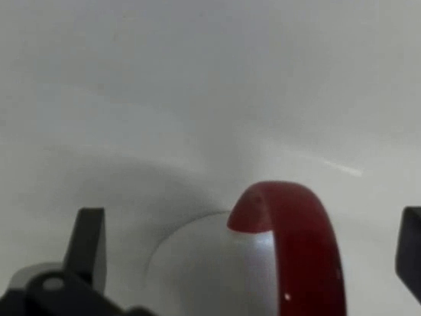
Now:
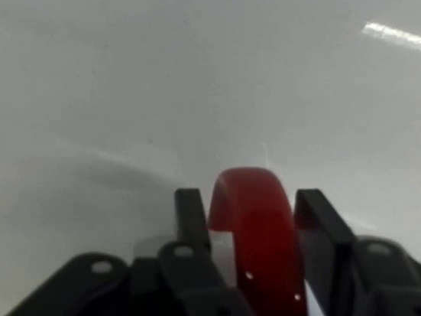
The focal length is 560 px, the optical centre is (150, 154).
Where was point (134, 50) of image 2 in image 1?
[145, 43]
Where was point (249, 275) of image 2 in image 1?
moved
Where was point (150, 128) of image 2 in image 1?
[159, 123]
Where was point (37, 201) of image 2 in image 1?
[39, 191]
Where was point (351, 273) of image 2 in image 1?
on the gripper
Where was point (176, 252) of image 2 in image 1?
on the gripper
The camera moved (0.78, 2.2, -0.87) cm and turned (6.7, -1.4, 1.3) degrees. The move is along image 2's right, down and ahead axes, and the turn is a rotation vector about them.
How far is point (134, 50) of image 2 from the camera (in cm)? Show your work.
Same point in image 1: (145, 43)
Lens distortion: small
Corrected for the turn = (145, 43) rotated by (-6.7, 1.4, -1.3) degrees = (157, 110)
Parallax in y = 110 - 50 = 60 px
Pixels from centre = 110 - 154 = -44 px
Depth = (focal length * move down - pixels from centre * move ahead) / parallax = (560 * 2.2 - (-44) * (-0.87)) / 60 = (1232 - 38.28) / 60 = 1193.72 / 60 = 19.9 cm
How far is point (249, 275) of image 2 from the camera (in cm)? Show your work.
Same point in image 1: it moved, so can't triangulate
Depth ≈ 13.8 cm
